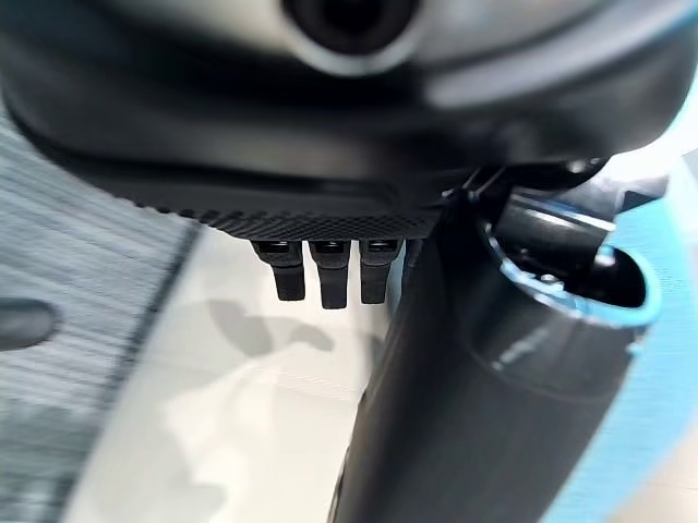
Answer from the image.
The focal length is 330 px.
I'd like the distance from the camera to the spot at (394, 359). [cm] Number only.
6.9
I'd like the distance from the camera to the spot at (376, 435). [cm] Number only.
7.4
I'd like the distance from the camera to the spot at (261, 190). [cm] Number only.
6.0
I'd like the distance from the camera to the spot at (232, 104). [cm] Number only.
4.6
